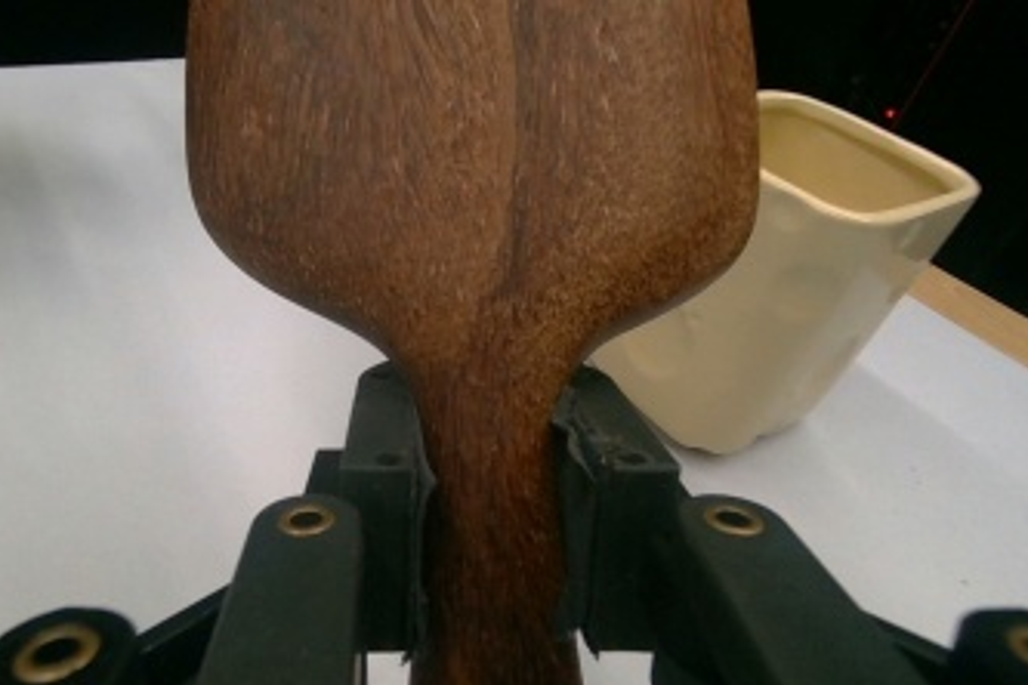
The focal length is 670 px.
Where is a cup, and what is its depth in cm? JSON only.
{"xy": [730, 365], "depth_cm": 22.5}
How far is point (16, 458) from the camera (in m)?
0.223
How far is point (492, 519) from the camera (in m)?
0.082
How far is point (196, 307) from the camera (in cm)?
28.9
